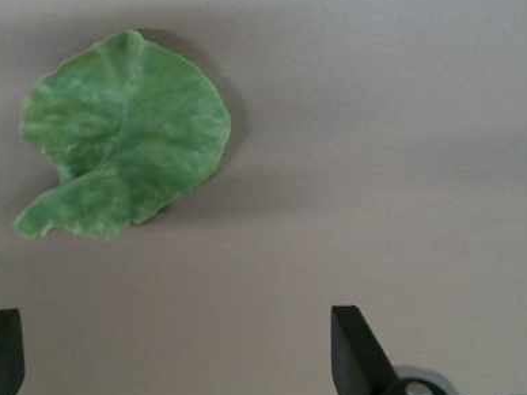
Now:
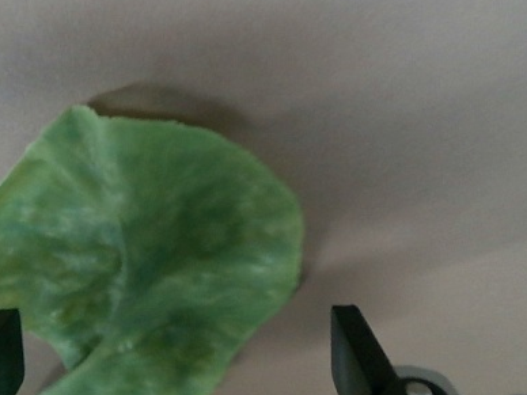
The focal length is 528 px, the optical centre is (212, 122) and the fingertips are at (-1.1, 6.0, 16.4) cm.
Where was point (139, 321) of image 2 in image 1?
[121, 162]
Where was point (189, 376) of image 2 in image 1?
[137, 205]
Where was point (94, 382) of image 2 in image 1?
[84, 188]
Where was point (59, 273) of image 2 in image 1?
[82, 122]
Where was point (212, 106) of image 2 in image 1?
[202, 54]
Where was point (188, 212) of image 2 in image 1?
[168, 110]
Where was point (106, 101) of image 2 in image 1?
[146, 33]
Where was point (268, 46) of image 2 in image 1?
[242, 31]
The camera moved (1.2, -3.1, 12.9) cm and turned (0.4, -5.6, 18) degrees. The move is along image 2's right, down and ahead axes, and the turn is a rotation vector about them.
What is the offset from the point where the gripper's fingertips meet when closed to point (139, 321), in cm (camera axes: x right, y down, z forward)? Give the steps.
Match in image 1: (121, 162)
Lens distortion: small
With the camera's turn undone = (121, 162) rotated by (-0.4, 5.6, -18) degrees = (190, 183)
Disparity in y = 183 - 321 = -138 px
Pixels from centre = 183 - 122 = 61 px
Depth = (focal length * move down - pixels from centre * move ahead) / disparity = (528 * (-3.1) - 61 * 12.9) / (-138) = (-1636.8 - 786.9) / (-138) = -2423.7 / (-138) = 17.6 cm
Right of the camera = (x - centre x) * depth / focal length = (139 - 212) * 17.6 / 528 = -2.4 cm
Down from the camera = (y - centre y) * depth / focal length = (321 - 122) * 17.6 / 528 = 6.6 cm
From the fingertips = (right, down, depth) - fingertips = (-2.4, 6.6, 17.6) - (-1.1, 6.0, 16.4) = (-1.3, 0.6, 1.2) cm
Between the fingers? maybe
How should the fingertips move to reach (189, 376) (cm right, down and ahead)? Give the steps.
Match in image 1: (137, 205)
Lens distortion: small
With the camera's turn undone = (137, 205) rotated by (-0.4, 5.6, -18) degrees = (218, 219)
Disparity in y = 219 - 376 = -157 px
Pixels from centre = 219 - 122 = 97 px
Depth = (focal length * move down - pixels from centre * move ahead) / disparity = (528 * (-3.1) - 97 * 12.9) / (-157) = (-1636.8 - 1251.3) / (-157) = -2888.1 / (-157) = 18.4 cm
Right of the camera = (x - centre x) * depth / focal length = (189 - 212) * 18.4 / 528 = -0.8 cm
Down from the camera = (y - centre y) * depth / focal length = (376 - 122) * 18.4 / 528 = 8.9 cm
From the fingertips = (right, down, depth) - fingertips = (-0.8, 8.9, 18.4) - (-1.1, 6.0, 16.4) = (0.3, 2.9, 2.0) cm
Between the fingers? no
